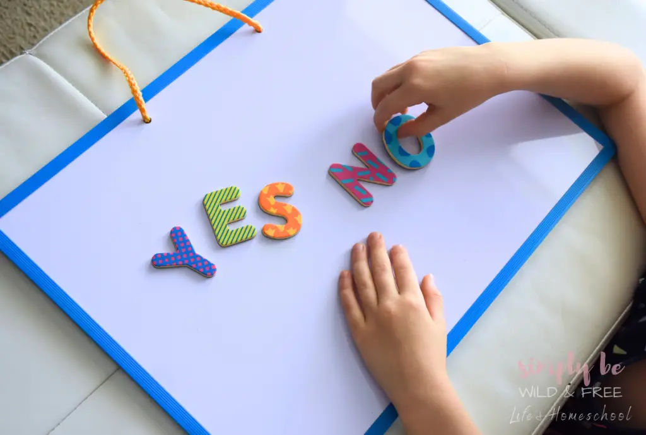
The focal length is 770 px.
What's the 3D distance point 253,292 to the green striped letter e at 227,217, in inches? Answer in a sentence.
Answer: In the real scene, point 253,292 and the green striped letter e at 227,217 are separated by 2.1 inches, point to point.
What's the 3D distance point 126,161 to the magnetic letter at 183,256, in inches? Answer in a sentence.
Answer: In the real scene, point 126,161 and the magnetic letter at 183,256 are separated by 3.1 inches, point to point.
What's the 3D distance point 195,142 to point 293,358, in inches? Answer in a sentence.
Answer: In the real scene, point 195,142 and point 293,358 are separated by 6.4 inches, point to point.
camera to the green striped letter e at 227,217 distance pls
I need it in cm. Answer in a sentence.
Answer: From the viewpoint of this photo, the green striped letter e at 227,217 is 50.9 centimeters away.
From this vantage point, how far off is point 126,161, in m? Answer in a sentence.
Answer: In camera coordinates, point 126,161 has a depth of 0.516 meters.
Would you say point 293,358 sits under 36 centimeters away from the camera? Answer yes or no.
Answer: No.
